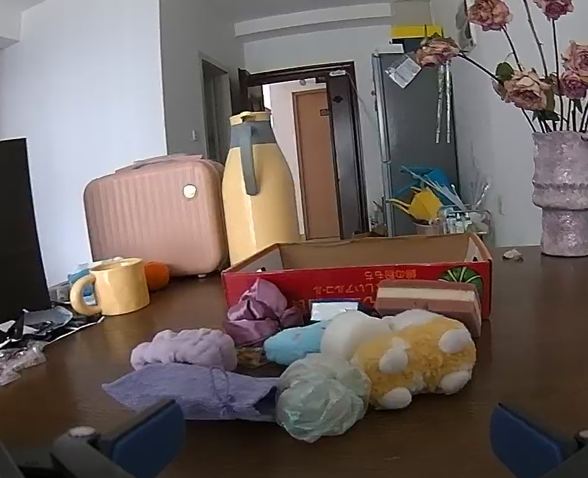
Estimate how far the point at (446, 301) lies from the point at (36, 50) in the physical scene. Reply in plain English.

I get 393.3 cm.

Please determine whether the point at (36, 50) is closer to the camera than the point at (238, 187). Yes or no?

No.

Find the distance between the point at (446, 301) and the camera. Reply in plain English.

Depth: 42.9 cm.

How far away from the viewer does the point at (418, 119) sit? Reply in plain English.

I'd estimate 330.1 cm.

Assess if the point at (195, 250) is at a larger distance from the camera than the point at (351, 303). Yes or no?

Yes.

